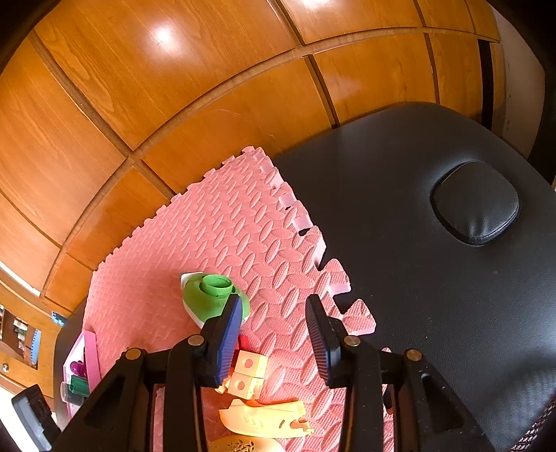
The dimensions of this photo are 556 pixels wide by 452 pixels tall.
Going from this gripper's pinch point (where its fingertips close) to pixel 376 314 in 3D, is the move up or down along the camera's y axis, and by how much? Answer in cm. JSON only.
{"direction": "down", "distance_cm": 2.3}

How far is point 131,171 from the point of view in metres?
0.353

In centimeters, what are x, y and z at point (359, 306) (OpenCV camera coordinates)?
(7.0, 5.2, 15.9)

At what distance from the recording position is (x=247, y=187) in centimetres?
31.7

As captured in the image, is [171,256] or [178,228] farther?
[178,228]

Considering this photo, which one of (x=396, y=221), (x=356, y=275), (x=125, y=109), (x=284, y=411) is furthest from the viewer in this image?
(x=125, y=109)

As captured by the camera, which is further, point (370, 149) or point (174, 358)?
point (370, 149)

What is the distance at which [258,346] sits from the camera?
0.578 feet

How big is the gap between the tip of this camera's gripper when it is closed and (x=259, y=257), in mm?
107

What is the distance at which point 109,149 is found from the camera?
0.983 feet

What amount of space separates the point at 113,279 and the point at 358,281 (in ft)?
1.572

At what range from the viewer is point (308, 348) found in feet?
0.516

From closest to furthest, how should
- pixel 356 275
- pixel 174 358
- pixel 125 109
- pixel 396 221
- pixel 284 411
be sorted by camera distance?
pixel 174 358
pixel 284 411
pixel 356 275
pixel 396 221
pixel 125 109

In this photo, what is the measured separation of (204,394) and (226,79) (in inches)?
18.00

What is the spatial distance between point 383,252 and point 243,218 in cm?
17.9

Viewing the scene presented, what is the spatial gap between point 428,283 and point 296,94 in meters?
0.387

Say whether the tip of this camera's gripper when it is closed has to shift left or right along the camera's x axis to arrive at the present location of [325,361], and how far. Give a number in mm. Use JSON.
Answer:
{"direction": "right", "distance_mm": 19}

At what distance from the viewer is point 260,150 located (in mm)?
368

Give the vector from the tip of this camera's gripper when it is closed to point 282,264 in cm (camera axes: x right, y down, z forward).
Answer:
(0.8, -1.4, 8.5)

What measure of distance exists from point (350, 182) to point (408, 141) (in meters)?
0.142

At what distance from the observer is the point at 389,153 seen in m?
0.268

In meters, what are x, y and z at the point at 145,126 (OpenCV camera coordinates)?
(-0.238, -0.216, 0.301)

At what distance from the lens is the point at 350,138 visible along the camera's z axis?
322mm

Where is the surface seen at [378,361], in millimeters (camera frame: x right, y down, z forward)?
(38, 43, 62)

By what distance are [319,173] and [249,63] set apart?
0.802ft

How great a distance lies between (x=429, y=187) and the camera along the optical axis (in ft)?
0.703

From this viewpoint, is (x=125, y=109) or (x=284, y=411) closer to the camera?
(x=284, y=411)
